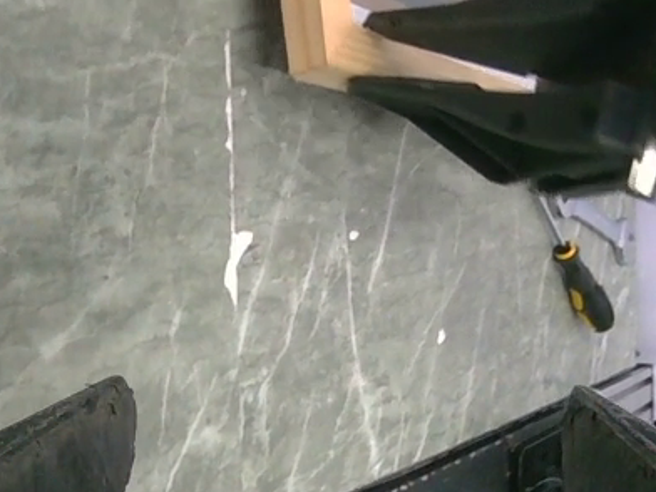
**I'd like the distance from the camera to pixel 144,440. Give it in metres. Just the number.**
0.272

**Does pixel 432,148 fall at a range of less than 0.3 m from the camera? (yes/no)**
no

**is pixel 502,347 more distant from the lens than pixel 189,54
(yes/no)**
yes

